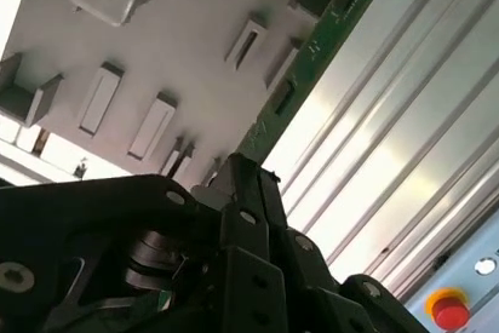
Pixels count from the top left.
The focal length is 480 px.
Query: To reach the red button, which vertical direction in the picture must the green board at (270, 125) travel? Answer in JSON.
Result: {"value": "down"}
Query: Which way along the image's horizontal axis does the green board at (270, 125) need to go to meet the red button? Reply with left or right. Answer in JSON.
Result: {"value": "right"}
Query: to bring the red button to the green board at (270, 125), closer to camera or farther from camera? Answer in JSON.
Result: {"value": "closer"}
